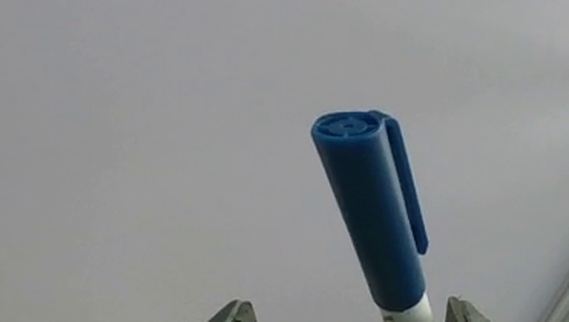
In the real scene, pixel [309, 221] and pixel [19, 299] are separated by 33.3 cm, point to point.
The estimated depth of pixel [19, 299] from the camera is 75.0 cm.
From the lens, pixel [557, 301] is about 78.8 cm away.
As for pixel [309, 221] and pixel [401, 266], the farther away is pixel [309, 221].
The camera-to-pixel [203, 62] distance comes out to 75.8 cm.
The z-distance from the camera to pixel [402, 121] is 77.2 cm.
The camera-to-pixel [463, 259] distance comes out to 78.0 cm.
